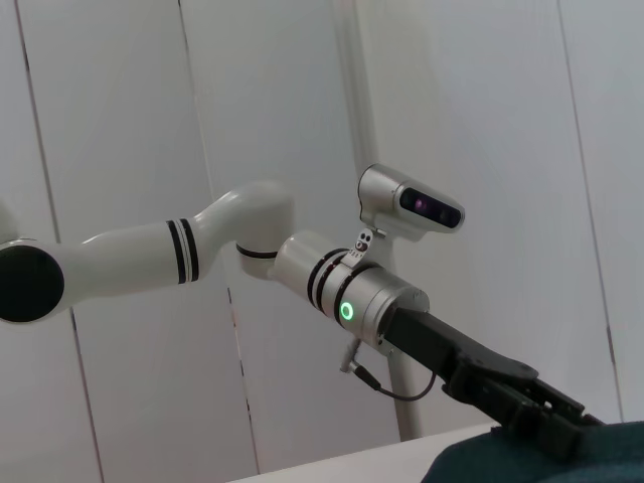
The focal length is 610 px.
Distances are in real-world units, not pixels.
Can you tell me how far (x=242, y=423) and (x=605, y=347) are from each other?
34.41 inches

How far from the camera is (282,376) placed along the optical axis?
4.414 ft

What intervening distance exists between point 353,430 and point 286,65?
80.8cm

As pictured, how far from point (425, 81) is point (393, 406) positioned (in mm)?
720

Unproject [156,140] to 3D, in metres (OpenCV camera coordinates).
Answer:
(-0.368, -0.220, 1.304)

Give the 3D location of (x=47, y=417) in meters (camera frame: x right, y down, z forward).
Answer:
(-0.604, 0.373, 1.322)

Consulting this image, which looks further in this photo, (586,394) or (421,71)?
(421,71)

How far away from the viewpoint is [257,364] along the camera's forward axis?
1342mm

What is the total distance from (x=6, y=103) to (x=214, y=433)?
820 mm

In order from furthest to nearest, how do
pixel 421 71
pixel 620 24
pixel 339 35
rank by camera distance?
pixel 339 35 > pixel 421 71 > pixel 620 24

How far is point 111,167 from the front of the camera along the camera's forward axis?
50.91 inches

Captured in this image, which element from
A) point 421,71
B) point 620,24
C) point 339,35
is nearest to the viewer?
point 620,24

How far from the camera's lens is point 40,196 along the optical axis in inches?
50.09

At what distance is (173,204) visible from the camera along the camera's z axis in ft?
4.306

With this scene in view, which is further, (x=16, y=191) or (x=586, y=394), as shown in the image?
(x=16, y=191)

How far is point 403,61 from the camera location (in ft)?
3.569

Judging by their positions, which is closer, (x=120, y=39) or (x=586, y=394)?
(x=586, y=394)

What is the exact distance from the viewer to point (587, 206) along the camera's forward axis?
68.5 cm

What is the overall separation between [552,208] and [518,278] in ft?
0.434

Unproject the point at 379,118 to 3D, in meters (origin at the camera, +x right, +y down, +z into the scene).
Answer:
(0.103, -0.256, 1.242)

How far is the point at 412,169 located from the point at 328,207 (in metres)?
0.261

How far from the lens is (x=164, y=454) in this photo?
1347 millimetres

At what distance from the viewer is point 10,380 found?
4.301ft
